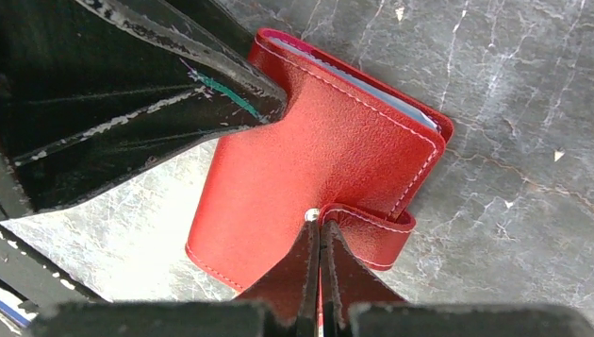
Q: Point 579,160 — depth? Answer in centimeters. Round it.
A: 13
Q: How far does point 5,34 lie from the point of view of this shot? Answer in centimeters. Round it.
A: 8
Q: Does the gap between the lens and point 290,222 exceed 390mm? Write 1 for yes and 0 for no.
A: 0
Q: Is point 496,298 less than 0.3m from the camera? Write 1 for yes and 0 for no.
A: 1
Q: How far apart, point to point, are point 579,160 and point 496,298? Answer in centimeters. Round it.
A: 6
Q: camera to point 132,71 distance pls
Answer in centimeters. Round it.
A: 10
